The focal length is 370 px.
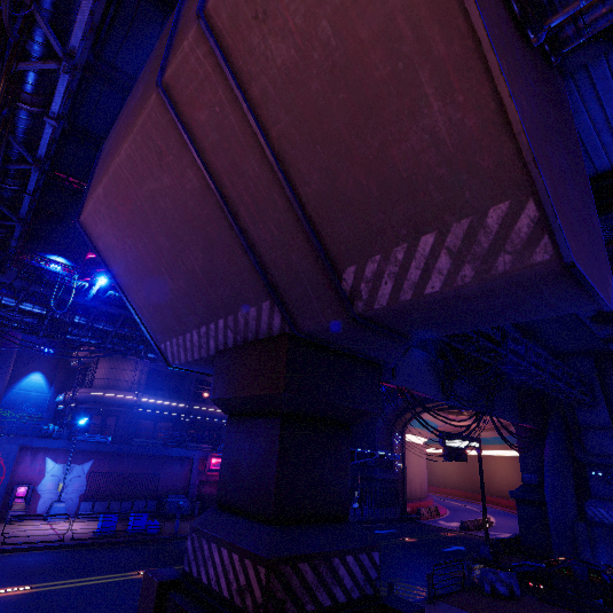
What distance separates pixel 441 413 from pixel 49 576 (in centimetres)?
4075

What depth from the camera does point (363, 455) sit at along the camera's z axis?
38.5m

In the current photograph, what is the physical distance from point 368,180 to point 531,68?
240cm

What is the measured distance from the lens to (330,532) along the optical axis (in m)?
7.03

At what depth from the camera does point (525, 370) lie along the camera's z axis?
16762mm

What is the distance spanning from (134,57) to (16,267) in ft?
88.8

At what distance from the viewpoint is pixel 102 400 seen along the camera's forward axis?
30.7 metres

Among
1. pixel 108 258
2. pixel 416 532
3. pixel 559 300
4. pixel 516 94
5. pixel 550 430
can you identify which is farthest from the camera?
pixel 416 532

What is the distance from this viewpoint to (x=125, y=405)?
31.3 metres

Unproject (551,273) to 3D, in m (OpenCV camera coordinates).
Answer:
(2.73, -0.36, 4.30)

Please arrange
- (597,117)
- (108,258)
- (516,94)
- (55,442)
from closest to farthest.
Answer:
(516,94)
(597,117)
(108,258)
(55,442)

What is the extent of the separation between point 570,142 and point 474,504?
67648mm

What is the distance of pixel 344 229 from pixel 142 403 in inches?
1271

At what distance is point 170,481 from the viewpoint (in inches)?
1080

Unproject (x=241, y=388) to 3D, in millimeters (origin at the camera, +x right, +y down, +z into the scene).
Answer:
(-1406, 1758, 7657)

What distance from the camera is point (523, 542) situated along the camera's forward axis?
1046 inches

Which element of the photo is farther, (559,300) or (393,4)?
(559,300)

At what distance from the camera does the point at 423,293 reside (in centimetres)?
514

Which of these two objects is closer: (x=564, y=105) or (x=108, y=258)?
(x=564, y=105)

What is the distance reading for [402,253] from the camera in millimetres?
5047

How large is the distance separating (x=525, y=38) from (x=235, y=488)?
8.78 metres

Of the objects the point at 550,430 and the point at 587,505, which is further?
the point at 550,430

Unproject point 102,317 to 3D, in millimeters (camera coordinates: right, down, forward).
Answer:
(-12369, 710, 21397)
